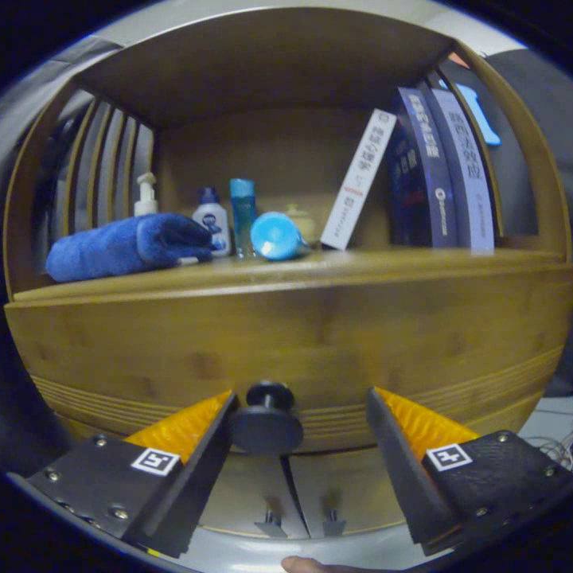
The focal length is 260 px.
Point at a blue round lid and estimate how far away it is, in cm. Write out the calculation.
Location: (276, 236)
Edge pixels: (250, 235), (300, 235)
Apparent size = 300 − 250 = 50 px
Actual size ≈ 3.4 cm
Depth = focal length × actual size ÷ apparent size = 260 × 3.4 ÷ 50 = 17.7 cm
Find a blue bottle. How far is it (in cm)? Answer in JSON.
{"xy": [243, 211], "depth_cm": 37.9}
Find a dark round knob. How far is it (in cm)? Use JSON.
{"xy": [267, 419], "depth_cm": 10.8}
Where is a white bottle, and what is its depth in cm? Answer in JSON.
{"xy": [211, 219], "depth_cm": 38.9}
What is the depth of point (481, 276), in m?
0.136
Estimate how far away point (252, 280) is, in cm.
13.2
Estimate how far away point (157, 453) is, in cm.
6.6
